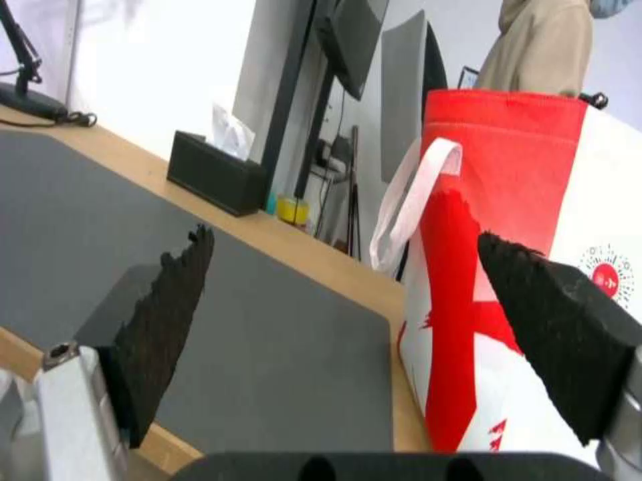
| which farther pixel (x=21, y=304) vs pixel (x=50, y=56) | pixel (x=50, y=56) |
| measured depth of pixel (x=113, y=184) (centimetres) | 64.0 |
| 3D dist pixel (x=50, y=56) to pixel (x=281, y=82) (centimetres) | 72.1 |
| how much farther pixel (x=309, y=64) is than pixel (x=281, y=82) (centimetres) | 24.9 |
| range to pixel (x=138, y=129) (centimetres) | 103.3 |
